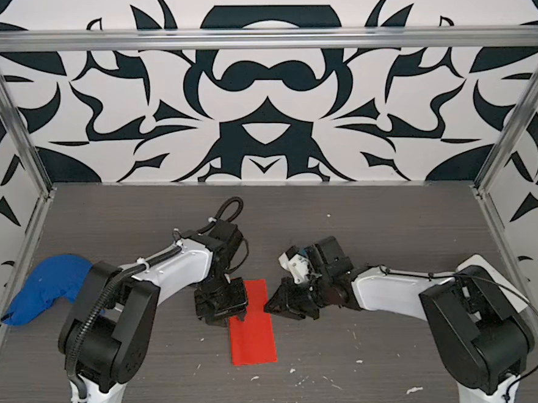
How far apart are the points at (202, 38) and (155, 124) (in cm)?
26.5
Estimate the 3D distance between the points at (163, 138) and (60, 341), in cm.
72.5
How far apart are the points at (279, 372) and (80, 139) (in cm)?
75.6
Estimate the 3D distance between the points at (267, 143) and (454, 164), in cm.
50.6
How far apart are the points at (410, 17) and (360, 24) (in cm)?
10.0
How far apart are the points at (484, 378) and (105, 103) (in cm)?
95.6
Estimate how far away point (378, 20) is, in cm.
94.8
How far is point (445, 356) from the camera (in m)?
0.571
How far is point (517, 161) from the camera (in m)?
1.150
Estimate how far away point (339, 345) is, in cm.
94.5
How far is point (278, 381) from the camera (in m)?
0.903
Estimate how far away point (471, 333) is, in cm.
54.4
